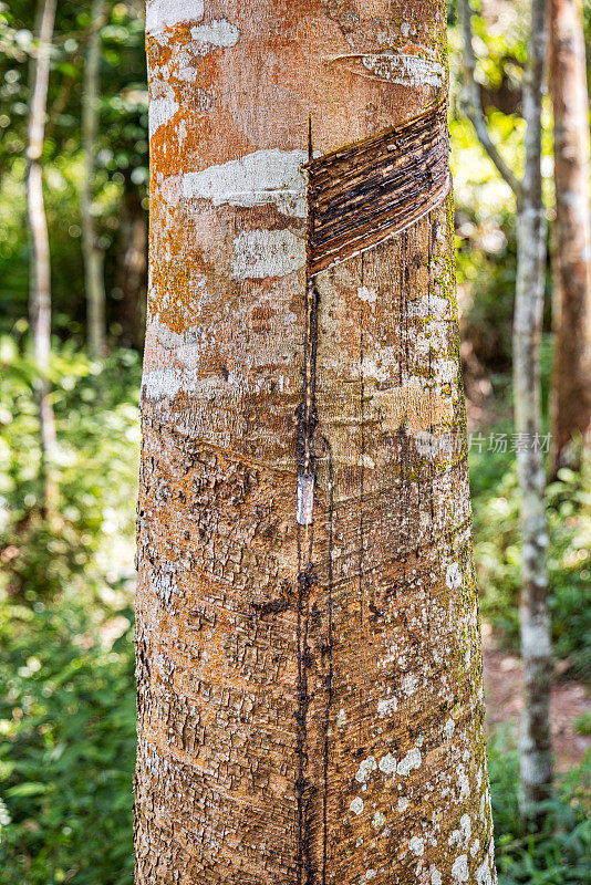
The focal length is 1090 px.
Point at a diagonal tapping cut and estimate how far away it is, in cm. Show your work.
Location: (376, 187)
Edge pixels: (308, 249), (445, 125)
Apparent span = sqrt((445 - 308)**2 + (249 - 125)**2) = 185 px
True span ~ 13.8 cm
Distance = focal length * true span / apparent span = 1090 * 13.8 / 185 = 81.3 cm
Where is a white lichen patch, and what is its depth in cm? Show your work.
Location: (253, 181)
Edge pixels: (183, 184), (306, 180)
Apparent span = sqrt((306 - 183)**2 + (184 - 180)**2) = 123 px
True span ~ 9.0 cm
Distance = focal length * true span / apparent span = 1090 * 9.0 / 123 = 79.8 cm
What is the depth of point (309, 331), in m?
0.801
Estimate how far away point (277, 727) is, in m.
0.808
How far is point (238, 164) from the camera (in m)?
0.799
